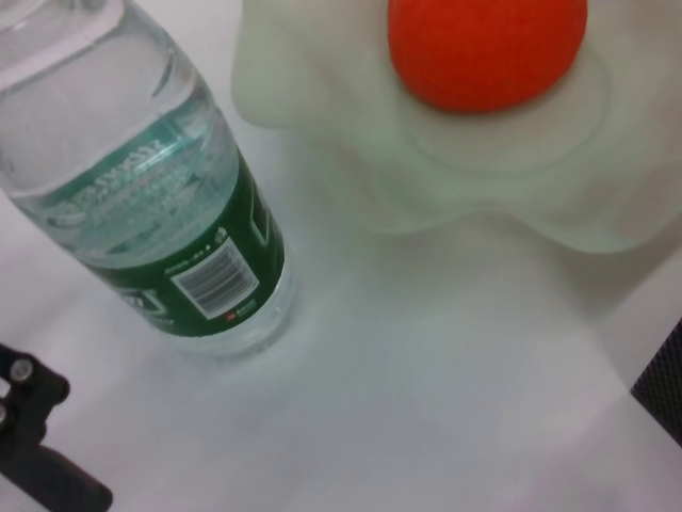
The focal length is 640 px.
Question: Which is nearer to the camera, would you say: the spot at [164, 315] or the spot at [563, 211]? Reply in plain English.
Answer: That's the spot at [164, 315].

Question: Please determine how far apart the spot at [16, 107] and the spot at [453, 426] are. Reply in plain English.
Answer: roughly 0.165m

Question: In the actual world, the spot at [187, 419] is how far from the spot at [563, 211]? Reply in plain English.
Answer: Approximately 0.166m.

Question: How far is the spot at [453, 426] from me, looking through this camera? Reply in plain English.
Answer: Close to 0.225m.

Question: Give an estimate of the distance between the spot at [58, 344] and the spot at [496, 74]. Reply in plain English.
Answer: About 0.213m apart.

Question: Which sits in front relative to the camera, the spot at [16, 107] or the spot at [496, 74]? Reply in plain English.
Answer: The nearer one is the spot at [16, 107].

